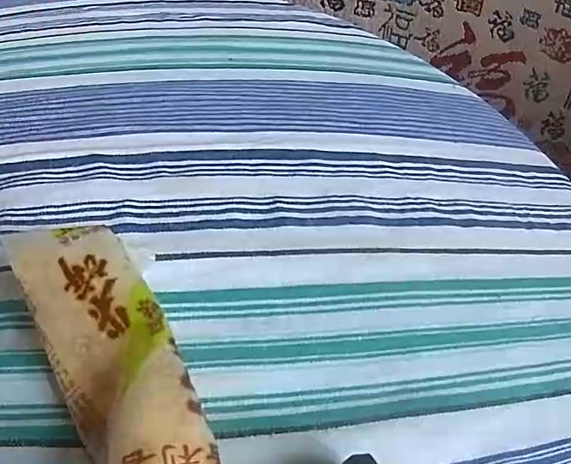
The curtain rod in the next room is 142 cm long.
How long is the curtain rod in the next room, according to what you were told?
142 cm long

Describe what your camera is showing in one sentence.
A tan packet with brown Chinese characters and a green patch lies on striped white, blue and green fabric, with another patterned surface covered in Chinese characters in the top right corner.

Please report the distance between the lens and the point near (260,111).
roughly 8.7 inches

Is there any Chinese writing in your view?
Yes, there are Chinese characters in view.

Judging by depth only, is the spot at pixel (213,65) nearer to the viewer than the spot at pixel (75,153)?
no

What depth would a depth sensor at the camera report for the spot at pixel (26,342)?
roughly 4.6 inches

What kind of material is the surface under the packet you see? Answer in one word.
Fabric

